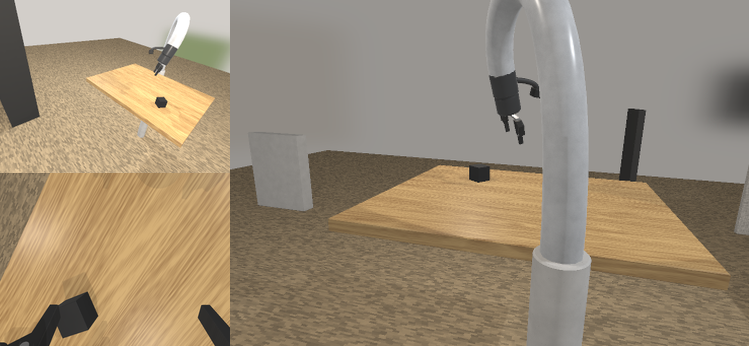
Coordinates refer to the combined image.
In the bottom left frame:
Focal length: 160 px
* **point-to-point distance the block located at column 76, row 315–the spot at column 19, row 192:** 54.1in
* **depth at the block located at column 76, row 315:** 9.5in
* **range to the spot at column 15, row 223:** 51.7in
* **depth of the spot at column 42, row 330:** 3.7in
* **the spot at column 64, row 173 camera depth:** 10.7in
